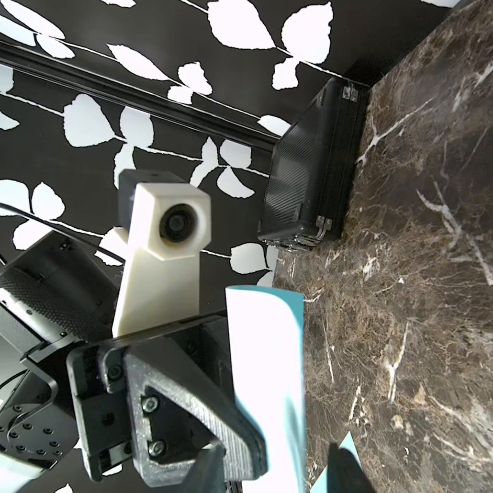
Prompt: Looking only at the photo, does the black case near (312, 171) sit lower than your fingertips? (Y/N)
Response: N

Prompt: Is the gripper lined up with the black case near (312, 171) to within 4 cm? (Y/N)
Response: N

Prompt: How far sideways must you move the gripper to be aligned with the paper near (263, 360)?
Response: 0.3 cm to the left

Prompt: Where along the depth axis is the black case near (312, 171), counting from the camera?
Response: 44.7 cm

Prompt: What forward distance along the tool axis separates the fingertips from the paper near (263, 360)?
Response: 2.7 cm

